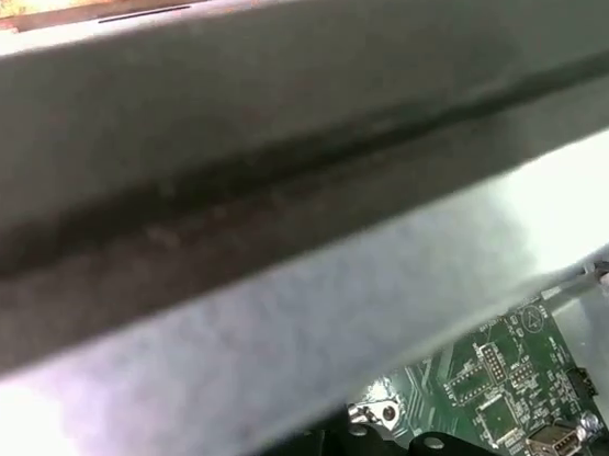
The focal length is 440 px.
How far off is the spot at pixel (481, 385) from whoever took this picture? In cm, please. 18.6 cm
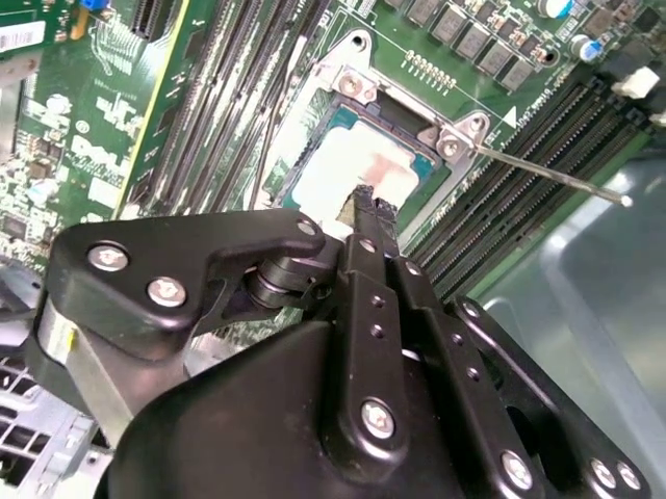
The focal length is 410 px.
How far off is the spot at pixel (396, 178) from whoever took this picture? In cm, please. 17.0 cm
